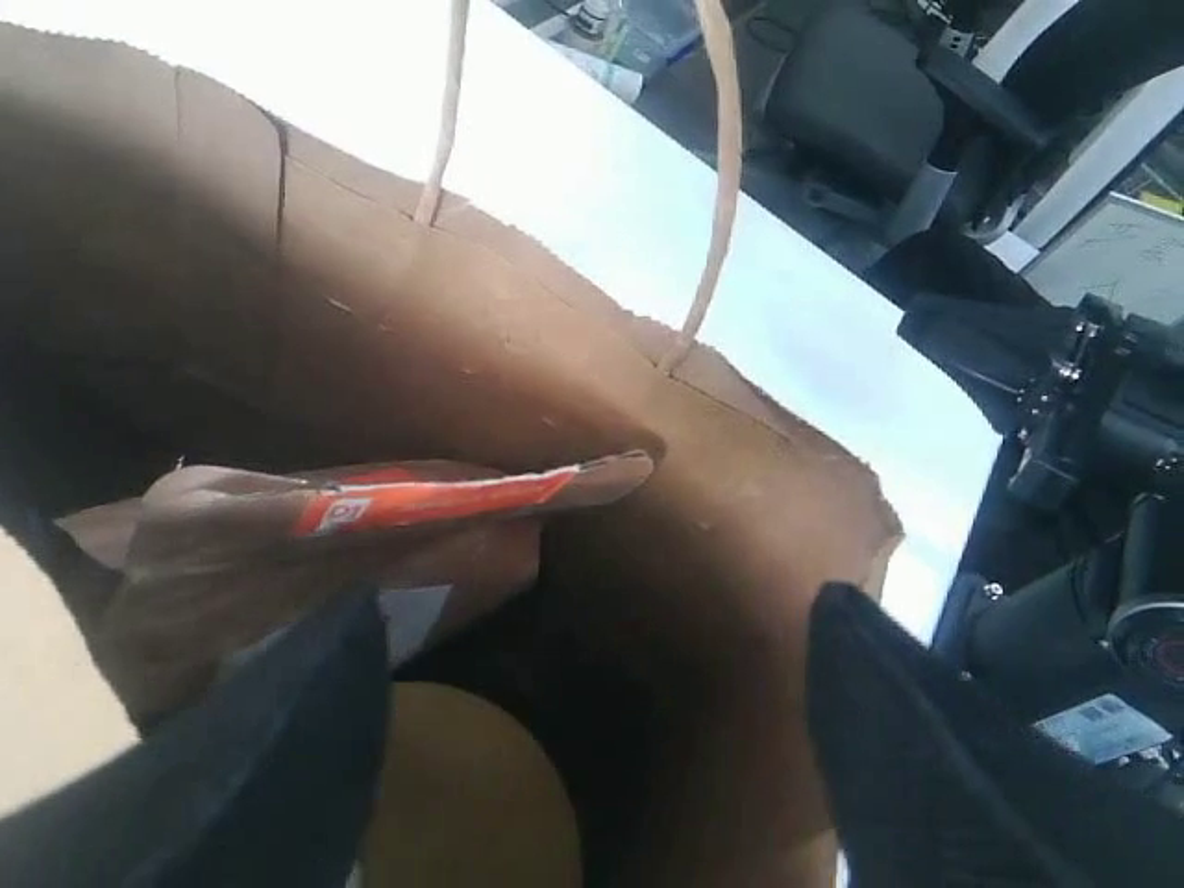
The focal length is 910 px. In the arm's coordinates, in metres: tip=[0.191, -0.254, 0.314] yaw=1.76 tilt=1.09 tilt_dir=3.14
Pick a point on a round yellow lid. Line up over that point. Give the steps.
Round yellow lid: pixel (461, 796)
Spot straight below the gripper: (410, 875)
Offset right in the picture ≈ 0.011 m
Offset up in the picture ≈ 0.018 m
Picture right, in the arm's axes = (cos(yaw), sin(yaw)) = (cos(1.76), sin(1.76)) = (-0.188, 0.982)
Picture up, in the arm's axes = (-sin(yaw), cos(yaw)) = (-0.982, -0.188)
Move = offset right × picture right + offset up × picture up = 0.011 × (-0.188, 0.982) + 0.018 × (-0.982, -0.188) = (-0.020, 0.007) m
New position = tip + move = (0.191, -0.254) + (-0.020, 0.007) = (0.171, -0.247) m
Distance to move = √((-0.020)² + 0.007²) = 0.021 m
Lined up already (within 0.02 m)? 0.021 ≥ 0.02, so no
